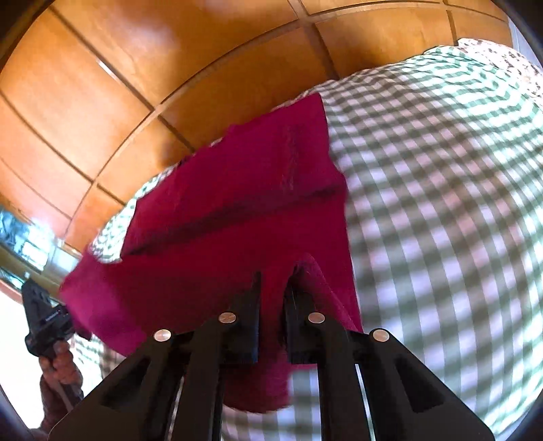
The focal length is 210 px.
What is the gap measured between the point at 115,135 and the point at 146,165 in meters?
0.136

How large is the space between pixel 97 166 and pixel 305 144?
65.8 cm

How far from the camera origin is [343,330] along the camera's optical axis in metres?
0.068

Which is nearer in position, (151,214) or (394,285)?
(394,285)

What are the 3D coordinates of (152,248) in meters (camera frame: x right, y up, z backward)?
(-0.175, -0.032, -0.275)

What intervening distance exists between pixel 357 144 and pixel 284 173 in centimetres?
9.8

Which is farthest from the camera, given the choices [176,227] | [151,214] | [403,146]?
[151,214]

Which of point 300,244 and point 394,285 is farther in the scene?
point 300,244

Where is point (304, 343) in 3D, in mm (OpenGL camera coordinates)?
(12, -43, -68)

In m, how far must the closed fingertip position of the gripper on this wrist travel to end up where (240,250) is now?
0.080

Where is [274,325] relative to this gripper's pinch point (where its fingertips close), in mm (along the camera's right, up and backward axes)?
(0, -9, 40)

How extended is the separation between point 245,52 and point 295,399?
514 millimetres

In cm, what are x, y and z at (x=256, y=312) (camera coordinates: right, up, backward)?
(-0.6, -3.6, -8.3)

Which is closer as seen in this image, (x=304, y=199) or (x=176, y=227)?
(x=304, y=199)

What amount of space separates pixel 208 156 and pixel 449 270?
12.51 inches

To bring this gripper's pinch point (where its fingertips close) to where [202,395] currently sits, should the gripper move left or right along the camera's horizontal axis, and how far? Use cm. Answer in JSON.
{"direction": "left", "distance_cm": 2.0}

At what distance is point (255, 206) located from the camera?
209 mm

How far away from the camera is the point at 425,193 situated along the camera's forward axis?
15.2 cm

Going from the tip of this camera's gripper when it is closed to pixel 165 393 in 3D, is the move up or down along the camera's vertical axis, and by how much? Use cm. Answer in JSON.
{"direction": "down", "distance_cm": 1.8}

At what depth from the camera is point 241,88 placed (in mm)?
373

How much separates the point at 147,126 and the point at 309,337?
1.829 feet

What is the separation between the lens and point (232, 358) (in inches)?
2.51

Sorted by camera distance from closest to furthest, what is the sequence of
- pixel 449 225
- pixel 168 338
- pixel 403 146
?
pixel 168 338
pixel 449 225
pixel 403 146

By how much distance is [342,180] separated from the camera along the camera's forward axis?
19.5 centimetres

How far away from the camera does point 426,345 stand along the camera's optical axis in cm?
9.7

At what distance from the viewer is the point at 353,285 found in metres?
0.148

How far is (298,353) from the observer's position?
0.065 metres
